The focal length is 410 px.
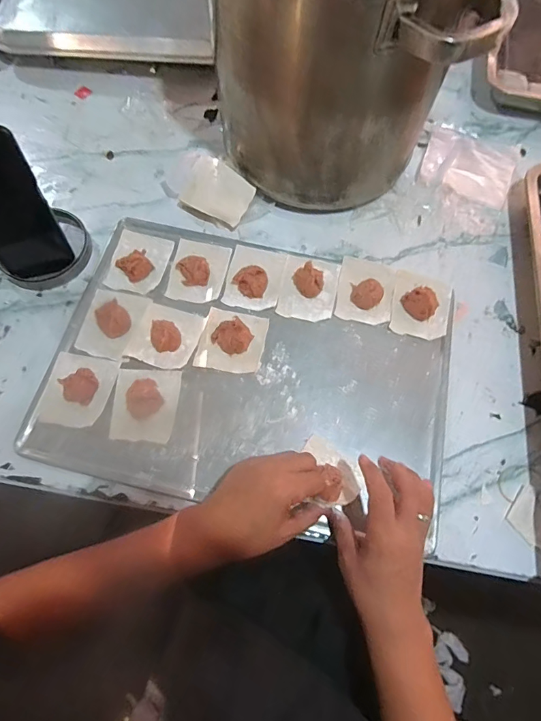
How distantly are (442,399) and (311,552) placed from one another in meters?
0.24

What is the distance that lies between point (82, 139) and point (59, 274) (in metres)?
0.25

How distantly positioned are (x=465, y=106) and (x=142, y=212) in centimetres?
54.7

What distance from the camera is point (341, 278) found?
1.752 feet

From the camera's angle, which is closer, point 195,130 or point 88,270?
point 88,270

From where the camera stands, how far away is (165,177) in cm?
60.0

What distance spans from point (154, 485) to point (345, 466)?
0.20 m

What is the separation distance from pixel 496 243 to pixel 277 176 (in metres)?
0.31

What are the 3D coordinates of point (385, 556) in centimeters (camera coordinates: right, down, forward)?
(9.6, 16.3, 34.3)

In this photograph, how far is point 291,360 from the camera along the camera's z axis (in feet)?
1.63

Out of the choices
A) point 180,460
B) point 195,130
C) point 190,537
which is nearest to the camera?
point 190,537

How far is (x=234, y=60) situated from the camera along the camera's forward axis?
17.33 inches

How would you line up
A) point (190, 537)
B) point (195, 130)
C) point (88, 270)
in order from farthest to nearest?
point (195, 130)
point (88, 270)
point (190, 537)

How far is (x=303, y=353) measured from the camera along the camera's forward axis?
499mm

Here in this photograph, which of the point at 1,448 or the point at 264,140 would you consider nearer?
the point at 1,448

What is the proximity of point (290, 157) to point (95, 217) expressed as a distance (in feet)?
0.92

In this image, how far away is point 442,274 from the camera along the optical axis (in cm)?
54.5

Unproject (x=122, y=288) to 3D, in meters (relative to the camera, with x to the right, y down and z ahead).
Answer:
(-0.190, -0.092, 0.530)

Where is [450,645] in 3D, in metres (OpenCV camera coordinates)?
(0.419, 0.664, 0.959)

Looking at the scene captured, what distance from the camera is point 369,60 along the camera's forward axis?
421mm

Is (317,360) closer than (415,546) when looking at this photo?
No

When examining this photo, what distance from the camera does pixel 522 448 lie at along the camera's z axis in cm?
46.2

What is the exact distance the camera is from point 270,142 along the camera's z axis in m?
0.51
